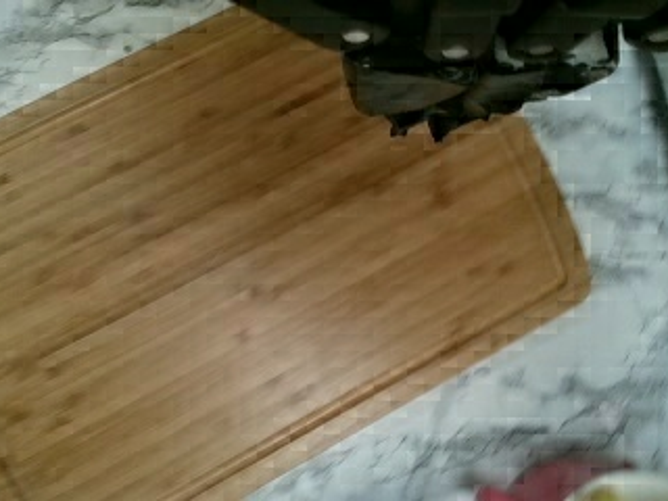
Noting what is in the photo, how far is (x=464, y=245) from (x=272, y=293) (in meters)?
0.134

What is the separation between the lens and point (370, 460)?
433 millimetres

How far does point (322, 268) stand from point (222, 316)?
7.3cm

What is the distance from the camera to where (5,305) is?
413 millimetres

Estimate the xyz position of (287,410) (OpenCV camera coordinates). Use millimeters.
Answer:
(-30, 103, 418)

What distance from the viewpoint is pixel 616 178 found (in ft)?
1.562

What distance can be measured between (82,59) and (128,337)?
8.08 inches

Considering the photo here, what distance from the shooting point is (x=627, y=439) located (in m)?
0.453

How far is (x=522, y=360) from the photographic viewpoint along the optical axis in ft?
1.477

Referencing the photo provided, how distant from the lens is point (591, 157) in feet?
1.564

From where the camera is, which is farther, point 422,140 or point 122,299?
point 422,140

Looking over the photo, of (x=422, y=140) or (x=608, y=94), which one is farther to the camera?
(x=608, y=94)

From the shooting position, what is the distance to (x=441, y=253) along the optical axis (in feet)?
1.444

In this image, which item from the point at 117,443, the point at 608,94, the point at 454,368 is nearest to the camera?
the point at 117,443

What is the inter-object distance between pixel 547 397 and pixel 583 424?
3.0 centimetres

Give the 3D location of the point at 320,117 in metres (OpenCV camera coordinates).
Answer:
(-0.009, -0.092, 0.447)

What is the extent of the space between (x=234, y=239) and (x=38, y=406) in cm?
16.3

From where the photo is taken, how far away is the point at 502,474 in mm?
442

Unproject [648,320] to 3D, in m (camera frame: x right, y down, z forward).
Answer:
(0.220, 0.049, 0.462)

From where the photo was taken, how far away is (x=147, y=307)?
418 millimetres

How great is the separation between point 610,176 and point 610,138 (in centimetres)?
2.8

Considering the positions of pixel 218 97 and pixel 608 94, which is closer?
pixel 218 97

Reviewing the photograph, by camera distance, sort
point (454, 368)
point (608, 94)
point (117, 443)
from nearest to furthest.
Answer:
point (117, 443) → point (454, 368) → point (608, 94)
